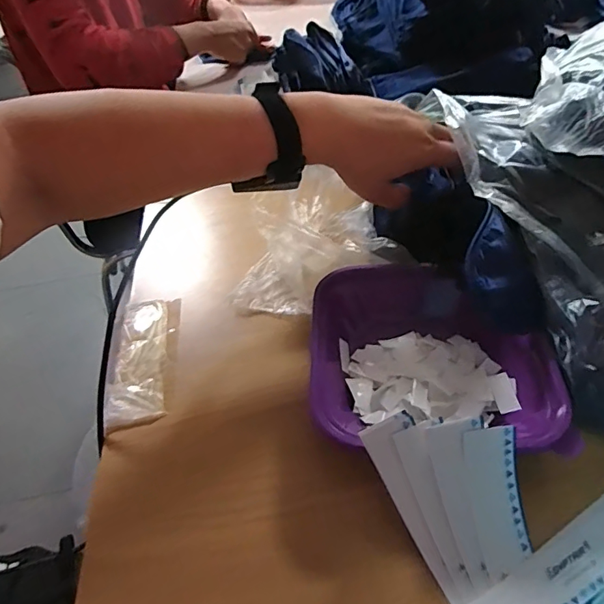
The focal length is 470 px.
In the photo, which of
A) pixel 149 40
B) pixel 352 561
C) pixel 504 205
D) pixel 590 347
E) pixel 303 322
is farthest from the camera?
pixel 149 40

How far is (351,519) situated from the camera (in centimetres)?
32.5

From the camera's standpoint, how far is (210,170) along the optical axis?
0.389 m

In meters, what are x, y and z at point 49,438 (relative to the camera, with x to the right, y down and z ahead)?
(-0.684, 0.369, 1.279)

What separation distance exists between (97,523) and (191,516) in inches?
2.64

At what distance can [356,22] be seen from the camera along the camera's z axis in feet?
2.571

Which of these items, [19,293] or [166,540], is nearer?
[166,540]

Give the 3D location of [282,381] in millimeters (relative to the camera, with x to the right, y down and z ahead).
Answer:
(-17, 69, 407)

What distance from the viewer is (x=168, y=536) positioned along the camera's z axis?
32.9 centimetres

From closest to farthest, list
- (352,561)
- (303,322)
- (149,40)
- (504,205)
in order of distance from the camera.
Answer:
(352,561) < (504,205) < (303,322) < (149,40)

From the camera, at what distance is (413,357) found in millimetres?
409

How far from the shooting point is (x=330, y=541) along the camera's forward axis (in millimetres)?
316

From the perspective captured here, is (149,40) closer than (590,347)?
No

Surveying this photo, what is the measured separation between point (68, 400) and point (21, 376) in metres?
0.184

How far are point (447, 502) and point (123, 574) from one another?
0.219 m

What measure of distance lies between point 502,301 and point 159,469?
1.100 ft

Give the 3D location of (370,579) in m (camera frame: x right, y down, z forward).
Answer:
(0.043, 0.175, 0.298)

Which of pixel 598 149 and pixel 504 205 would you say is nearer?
pixel 598 149

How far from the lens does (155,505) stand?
0.346m

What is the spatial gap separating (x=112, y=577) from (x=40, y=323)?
1429mm

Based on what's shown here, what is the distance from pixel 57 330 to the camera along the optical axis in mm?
1530

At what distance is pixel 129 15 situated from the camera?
103.5cm

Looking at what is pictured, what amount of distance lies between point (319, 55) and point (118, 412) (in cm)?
58.5
